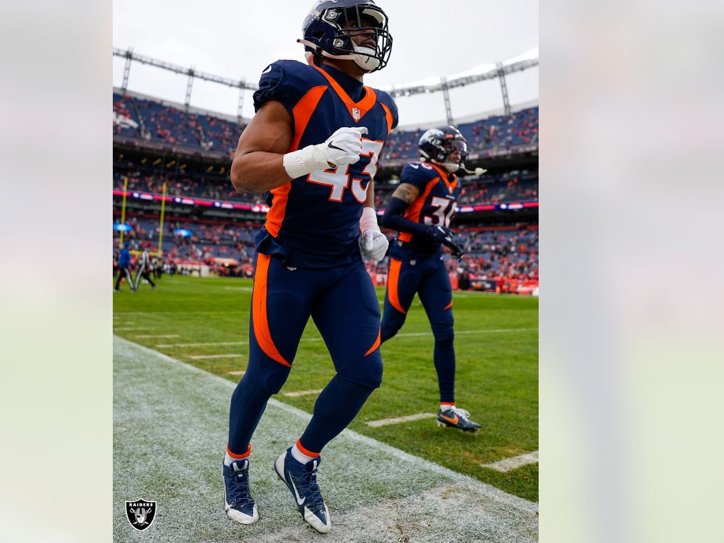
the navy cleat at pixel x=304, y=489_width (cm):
10
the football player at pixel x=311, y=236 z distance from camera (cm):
234
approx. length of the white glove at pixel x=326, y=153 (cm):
27
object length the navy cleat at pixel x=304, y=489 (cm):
31
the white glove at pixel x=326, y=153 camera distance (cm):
198
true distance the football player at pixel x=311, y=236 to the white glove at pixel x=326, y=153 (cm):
43
